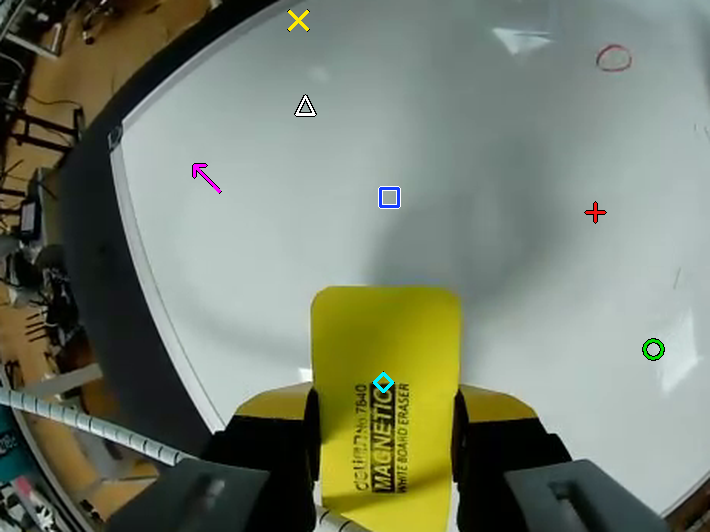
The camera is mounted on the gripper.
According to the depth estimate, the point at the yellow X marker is 180 mm from the camera.
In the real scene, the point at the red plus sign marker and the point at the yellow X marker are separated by 235 mm, point to point.
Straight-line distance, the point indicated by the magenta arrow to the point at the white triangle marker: 88 mm.
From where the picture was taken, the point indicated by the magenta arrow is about 199 mm away.
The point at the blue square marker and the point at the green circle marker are 207 mm apart.
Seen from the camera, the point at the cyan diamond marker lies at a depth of 93 mm.
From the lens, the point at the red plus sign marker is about 150 mm away.
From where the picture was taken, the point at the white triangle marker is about 181 mm away.
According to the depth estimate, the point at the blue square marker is 174 mm from the camera.
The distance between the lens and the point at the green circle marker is 142 mm.
